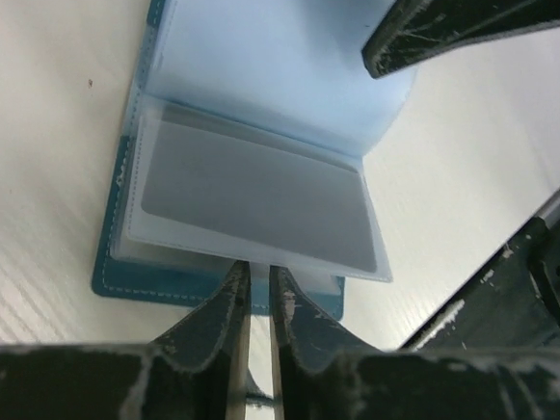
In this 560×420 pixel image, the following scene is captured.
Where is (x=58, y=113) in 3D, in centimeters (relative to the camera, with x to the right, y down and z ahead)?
(-7.8, -3.4, 14.3)

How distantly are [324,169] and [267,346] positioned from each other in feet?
0.257

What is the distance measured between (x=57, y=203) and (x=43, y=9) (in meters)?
0.068

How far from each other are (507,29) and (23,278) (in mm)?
175

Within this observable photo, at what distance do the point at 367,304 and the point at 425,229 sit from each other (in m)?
0.050

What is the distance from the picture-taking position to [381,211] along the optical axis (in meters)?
0.201

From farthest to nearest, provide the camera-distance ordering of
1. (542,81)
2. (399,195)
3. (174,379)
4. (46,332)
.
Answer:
(542,81), (399,195), (46,332), (174,379)

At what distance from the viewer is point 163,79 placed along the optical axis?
0.146 meters

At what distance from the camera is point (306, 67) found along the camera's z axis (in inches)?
6.27

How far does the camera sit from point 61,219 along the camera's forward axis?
143mm

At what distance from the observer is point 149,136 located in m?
0.143

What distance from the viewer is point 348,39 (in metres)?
0.160

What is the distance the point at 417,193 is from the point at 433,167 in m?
0.017

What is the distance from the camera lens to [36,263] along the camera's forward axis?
0.140 meters

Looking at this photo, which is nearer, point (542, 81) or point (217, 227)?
point (217, 227)

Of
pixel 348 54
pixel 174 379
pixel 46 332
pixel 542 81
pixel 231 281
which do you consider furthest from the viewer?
pixel 542 81

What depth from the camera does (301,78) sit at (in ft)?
0.525

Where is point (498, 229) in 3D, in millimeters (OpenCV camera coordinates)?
(122, 11, 235)

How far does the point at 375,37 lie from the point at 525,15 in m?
0.044

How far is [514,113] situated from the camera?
9.48 inches

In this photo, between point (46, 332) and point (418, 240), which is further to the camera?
point (418, 240)

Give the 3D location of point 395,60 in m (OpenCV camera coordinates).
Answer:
(0.037, -0.048, 0.135)

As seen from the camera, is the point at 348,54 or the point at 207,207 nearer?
the point at 207,207
